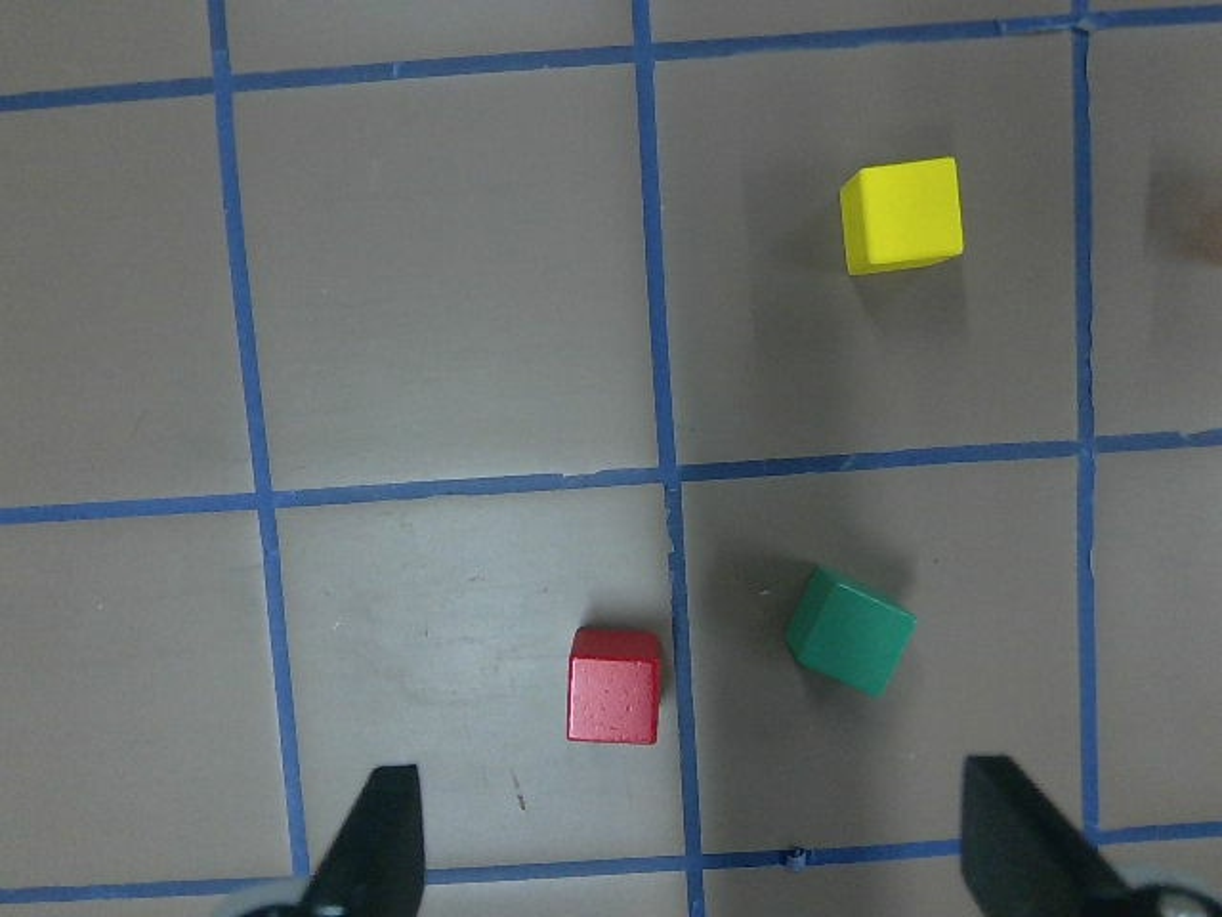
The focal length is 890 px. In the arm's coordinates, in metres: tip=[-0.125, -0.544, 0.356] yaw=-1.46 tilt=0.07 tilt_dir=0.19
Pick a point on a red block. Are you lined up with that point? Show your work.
Red block: pixel (613, 663)
Where the gripper would land: (646, 533)
Gap right in the image ~ -0.020 m
Gap up in the image ~ -0.063 m
Image right, in the arm's axes = (cos(yaw), sin(yaw)) = (cos(-1.46), sin(-1.46)) = (0.111, -0.994)
Image up, in the arm's axes = (-sin(yaw), cos(yaw)) = (0.994, 0.111)
Move = gap right * image right + gap up * image up = -0.020 * (0.111, -0.994) + (-0.063) * (0.994, 0.111) = (-0.065, 0.013) m
Target = tip + move = (-0.125, -0.544) + (-0.065, 0.013) = (-0.190, -0.531) m
Distance to move = sqrt((-0.065)**2 + 0.013**2) = 0.066 m
Lined up (within 0.02 m)? 0.066 >= 0.02, so no
